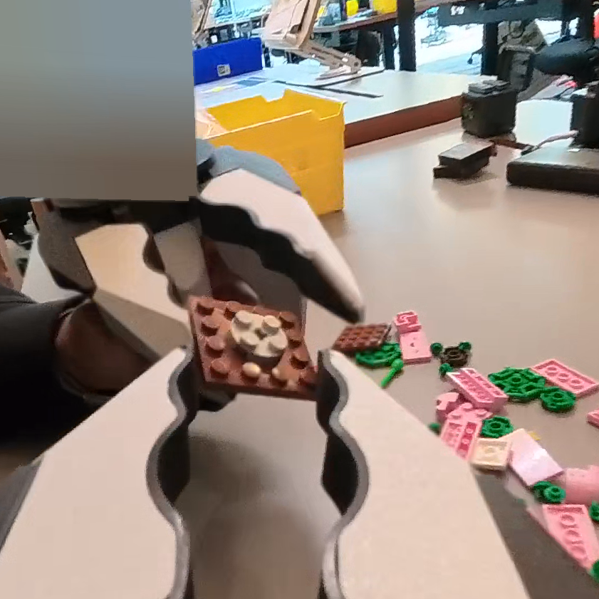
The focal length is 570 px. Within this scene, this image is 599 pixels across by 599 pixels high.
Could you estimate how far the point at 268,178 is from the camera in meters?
0.234

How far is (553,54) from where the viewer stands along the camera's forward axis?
9.942 feet

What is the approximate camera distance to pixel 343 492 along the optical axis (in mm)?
100

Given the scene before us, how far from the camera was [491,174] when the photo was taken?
0.670 m

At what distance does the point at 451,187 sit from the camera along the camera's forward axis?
0.647 m

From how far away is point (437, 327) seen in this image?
38.6 centimetres

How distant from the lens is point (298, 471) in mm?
276

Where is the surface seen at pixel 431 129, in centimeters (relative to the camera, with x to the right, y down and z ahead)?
(18.5, -23.2, 91.2)

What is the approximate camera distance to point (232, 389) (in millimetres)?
137

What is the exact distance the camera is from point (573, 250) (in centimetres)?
45.8
